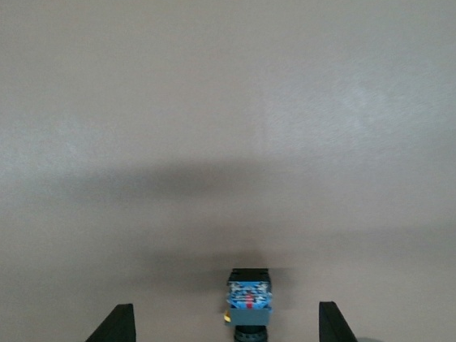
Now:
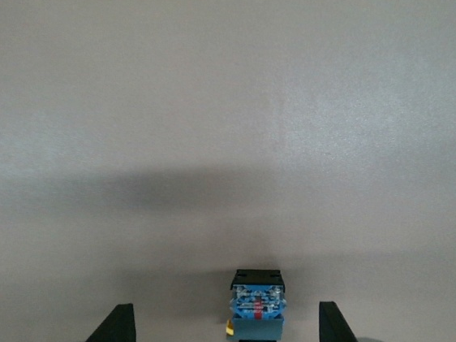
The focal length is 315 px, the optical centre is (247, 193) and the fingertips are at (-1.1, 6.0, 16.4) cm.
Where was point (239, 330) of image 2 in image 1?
[235, 317]
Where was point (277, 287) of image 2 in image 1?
[264, 282]
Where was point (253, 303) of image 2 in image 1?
[245, 296]
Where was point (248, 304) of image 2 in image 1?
[241, 296]
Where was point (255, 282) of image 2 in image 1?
[246, 279]
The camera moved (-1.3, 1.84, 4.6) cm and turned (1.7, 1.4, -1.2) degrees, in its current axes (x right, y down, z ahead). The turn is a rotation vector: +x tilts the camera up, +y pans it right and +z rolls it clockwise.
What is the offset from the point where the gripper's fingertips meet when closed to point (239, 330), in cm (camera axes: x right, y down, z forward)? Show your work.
Match in image 1: (235, 317)
Lens distortion: small
Without the rotation = (235, 317) rotated by (-1.7, -1.4, 1.2) degrees = (224, 328)
Shift in x = 224 − 239 = -15 px
Pixels from centre = 224 − 247 = -23 px
Depth = (focal length × move right − pixels from centre × move ahead) ÷ shift = (315 × (-1.3) − (-23) × 4.6) ÷ (-15) = (-409.5 − (-105.8)) ÷ (-15) = -303.7 ÷ (-15) = 20.2 cm
Right of the camera = (x − centre x) × depth ÷ focal length = (239 − 247) × 20.2 ÷ 315 = -0.5 cm
Down from the camera = (y − centre y) × depth ÷ focal length = (330 − 193) × 20.2 ÷ 315 = 8.8 cm
Offset = (right, down, depth) − fingertips = (-0.5, 8.8, 20.2) − (-1.1, 6.0, 16.4) = (0.6, 2.8, 3.8) cm
Between the fingers? no
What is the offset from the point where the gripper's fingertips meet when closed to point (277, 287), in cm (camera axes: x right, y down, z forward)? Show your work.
Match in image 1: (264, 282)
Lens distortion: small
Without the rotation = (264, 282) rotated by (-1.7, -1.4, 1.2) degrees = (254, 292)
Shift in x = 254 − 277 = -23 px
Pixels from centre = 254 − 247 = 7 px
Depth = (focal length × move right − pixels from centre × move ahead) ÷ shift = (315 × (-1.3) − 7 × 4.6) ÷ (-23) = (-409.5 − 32.2) ÷ (-23) = -441.7 ÷ (-23) = 19.2 cm
Right of the camera = (x − centre x) × depth ÷ focal length = (277 − 247) × 19.2 ÷ 315 = 1.8 cm
Down from the camera = (y − centre y) × depth ÷ focal length = (287 − 193) × 19.2 ÷ 315 = 5.7 cm
Offset = (right, down, depth) − fingertips = (1.8, 5.7, 19.2) − (-1.1, 6.0, 16.4) = (2.9, -0.3, 2.8) cm
Between the fingers? no
